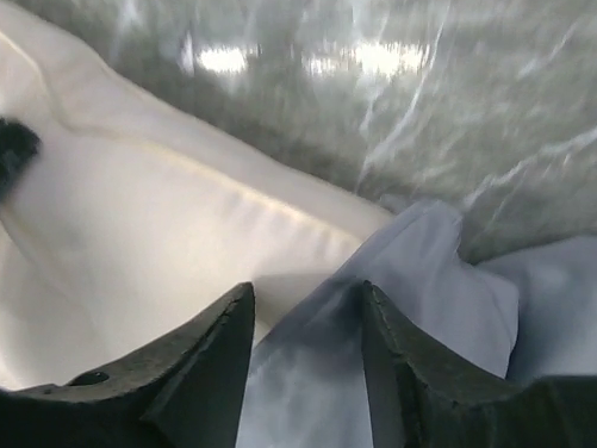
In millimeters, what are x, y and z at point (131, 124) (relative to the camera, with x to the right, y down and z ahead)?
(-65, -39, 188)

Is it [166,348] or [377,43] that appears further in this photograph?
[377,43]

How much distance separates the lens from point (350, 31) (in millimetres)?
203

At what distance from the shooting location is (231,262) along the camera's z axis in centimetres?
16.8

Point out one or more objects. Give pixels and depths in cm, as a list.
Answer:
- table (409, 61): 19.6 cm
- pillow (136, 228): 18.1 cm
- pillowcase (576, 311): 17.1 cm

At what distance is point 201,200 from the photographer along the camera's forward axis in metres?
0.172

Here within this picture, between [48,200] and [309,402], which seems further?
[48,200]

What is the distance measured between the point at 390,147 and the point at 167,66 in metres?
0.122

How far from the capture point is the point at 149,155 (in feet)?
0.591

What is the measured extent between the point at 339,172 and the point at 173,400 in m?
0.165

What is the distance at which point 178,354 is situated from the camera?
8.9cm

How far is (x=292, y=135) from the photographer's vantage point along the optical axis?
0.743ft

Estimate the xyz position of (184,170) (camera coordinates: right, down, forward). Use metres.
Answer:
(-0.042, -0.019, 0.175)

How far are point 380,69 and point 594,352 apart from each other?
0.466 feet

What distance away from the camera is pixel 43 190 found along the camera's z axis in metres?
0.194

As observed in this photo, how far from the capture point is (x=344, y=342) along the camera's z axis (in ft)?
0.529

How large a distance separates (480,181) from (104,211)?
154 millimetres

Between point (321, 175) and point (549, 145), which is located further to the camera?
point (321, 175)
